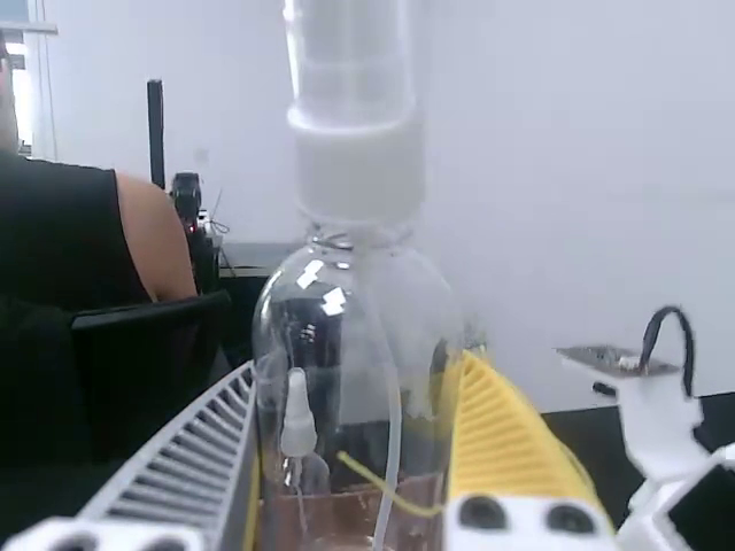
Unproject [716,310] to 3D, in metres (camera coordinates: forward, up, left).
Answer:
(0.763, -0.061, -0.527)

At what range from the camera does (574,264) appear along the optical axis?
1027 millimetres

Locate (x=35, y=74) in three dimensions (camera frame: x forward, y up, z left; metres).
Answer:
(1.945, 0.724, 1.189)

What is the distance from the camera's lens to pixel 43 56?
6.322 feet

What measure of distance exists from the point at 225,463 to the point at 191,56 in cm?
209.3

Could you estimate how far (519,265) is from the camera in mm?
1191

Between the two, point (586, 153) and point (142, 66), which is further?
point (142, 66)

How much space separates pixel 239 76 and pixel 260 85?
8.2 centimetres

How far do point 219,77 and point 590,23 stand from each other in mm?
1366

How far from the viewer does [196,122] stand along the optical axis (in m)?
1.964

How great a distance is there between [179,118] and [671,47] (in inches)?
64.52

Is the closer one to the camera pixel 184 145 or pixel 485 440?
pixel 485 440

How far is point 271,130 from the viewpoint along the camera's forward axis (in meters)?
1.963

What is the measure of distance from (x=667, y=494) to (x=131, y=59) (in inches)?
84.79

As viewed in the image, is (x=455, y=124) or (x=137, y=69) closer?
(x=455, y=124)

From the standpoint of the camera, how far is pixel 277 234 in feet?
6.574

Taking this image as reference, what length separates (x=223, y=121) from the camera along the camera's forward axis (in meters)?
1.962

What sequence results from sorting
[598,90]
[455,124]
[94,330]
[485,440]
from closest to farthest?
[485,440], [94,330], [598,90], [455,124]

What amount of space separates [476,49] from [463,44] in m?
0.075

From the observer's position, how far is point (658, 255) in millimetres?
852

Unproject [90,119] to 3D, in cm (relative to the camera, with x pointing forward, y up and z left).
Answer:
(196.8, 55.8, 99.2)

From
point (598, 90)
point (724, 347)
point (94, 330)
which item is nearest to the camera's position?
point (94, 330)

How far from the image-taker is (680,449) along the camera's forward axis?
0.218 m
